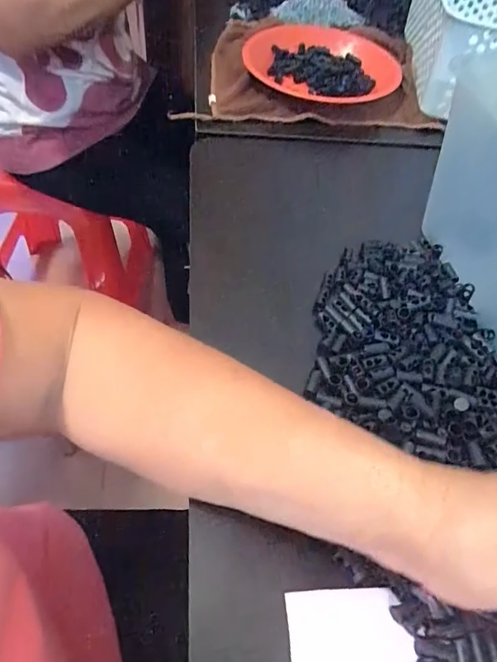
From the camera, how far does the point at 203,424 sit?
9.37 inches

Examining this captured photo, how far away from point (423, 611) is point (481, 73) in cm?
53.3

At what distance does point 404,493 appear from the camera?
0.656 ft

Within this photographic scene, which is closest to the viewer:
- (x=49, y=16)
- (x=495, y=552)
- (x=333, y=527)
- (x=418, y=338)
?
(x=495, y=552)

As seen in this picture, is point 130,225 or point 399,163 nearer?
point 399,163

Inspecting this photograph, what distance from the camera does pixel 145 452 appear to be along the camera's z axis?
25.7 centimetres

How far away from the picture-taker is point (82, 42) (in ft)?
2.438

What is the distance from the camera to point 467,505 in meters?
0.186

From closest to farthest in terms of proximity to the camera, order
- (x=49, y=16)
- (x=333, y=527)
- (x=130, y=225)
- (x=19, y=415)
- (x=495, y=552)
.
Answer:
(x=495, y=552)
(x=333, y=527)
(x=19, y=415)
(x=49, y=16)
(x=130, y=225)

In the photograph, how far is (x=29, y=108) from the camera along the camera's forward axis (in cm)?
75.0

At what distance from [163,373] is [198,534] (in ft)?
0.315

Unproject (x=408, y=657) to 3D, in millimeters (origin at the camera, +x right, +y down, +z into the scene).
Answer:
(79, 161, 233)

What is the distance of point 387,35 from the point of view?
2.436 feet

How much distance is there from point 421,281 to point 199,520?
25.5 centimetres

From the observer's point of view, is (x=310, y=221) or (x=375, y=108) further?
(x=310, y=221)

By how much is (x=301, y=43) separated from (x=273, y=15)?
0.454 feet

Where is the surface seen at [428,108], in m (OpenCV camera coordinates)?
(0.226, -0.279, 0.590)

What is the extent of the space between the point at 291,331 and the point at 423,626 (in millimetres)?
524

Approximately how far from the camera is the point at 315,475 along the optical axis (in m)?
0.216

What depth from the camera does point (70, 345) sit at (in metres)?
0.265

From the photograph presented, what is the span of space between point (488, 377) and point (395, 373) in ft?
0.222

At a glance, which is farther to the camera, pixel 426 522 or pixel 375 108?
pixel 375 108

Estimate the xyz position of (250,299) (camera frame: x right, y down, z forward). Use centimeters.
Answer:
(0.3, -4.9, 73.0)
